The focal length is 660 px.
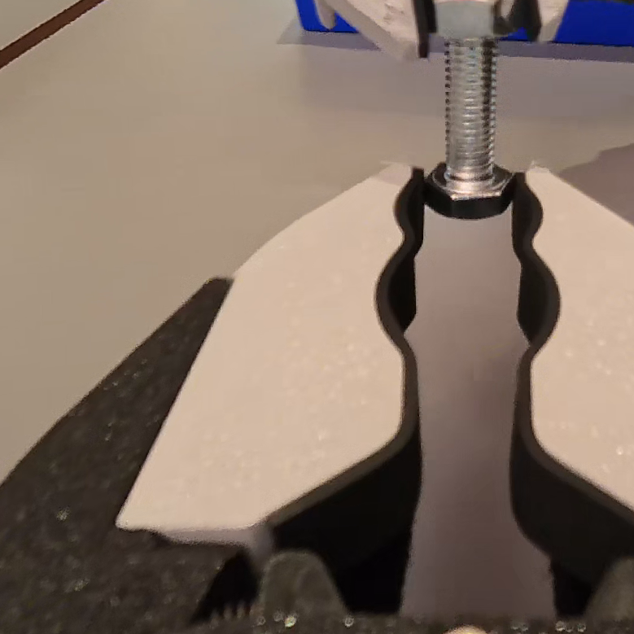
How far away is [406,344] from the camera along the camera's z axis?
89 millimetres

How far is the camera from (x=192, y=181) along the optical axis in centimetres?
36.6

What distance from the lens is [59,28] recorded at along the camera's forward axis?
54.6 centimetres

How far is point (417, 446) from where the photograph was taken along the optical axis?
0.252ft

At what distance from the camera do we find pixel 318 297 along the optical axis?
0.309ft

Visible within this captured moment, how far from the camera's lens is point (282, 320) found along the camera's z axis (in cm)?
9.2

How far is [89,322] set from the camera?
0.297 metres

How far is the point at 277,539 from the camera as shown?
0.227 ft

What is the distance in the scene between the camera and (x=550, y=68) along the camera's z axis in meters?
0.420

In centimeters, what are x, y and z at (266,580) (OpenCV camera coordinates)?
(-0.3, 2.3, 6.5)

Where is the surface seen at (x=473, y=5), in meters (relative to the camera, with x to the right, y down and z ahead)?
(0.025, -0.051, 0.099)
